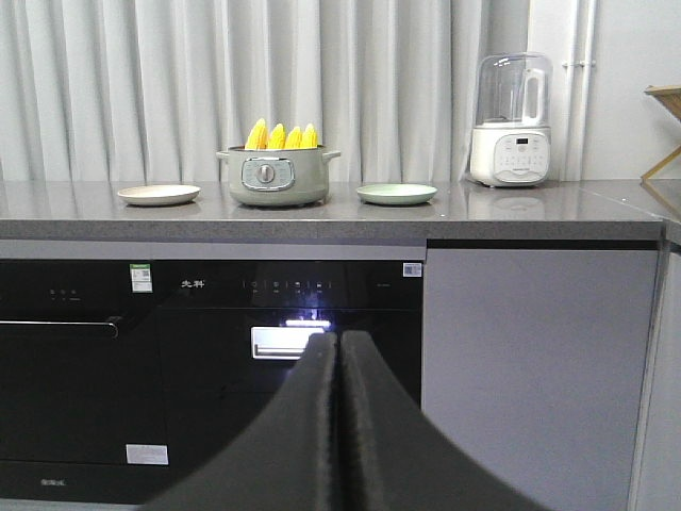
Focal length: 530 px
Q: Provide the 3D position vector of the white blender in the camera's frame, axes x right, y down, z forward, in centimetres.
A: (44.3, -28.0, 142.1)
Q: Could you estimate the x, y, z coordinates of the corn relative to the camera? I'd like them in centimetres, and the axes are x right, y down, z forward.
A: (-12.9, -24.9, 132.5)
